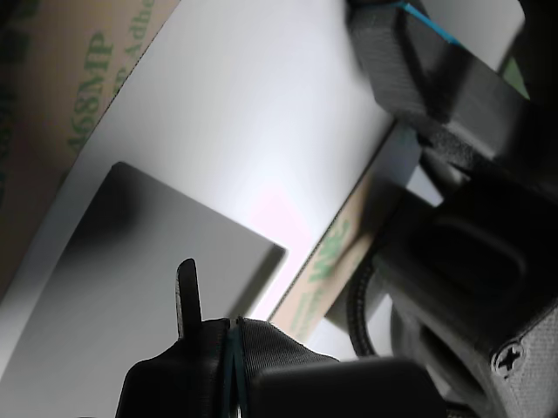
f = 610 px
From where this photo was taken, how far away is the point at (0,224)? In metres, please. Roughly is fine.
Its depth is about 0.10 metres.

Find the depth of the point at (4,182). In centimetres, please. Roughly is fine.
10 centimetres from the camera.

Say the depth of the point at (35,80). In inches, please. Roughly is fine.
Approximately 4 inches.

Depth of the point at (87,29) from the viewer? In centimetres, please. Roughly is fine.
The depth is 10 centimetres.

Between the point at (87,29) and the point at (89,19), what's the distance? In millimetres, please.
Looks like 2 millimetres.

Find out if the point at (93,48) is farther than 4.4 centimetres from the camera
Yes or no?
Yes

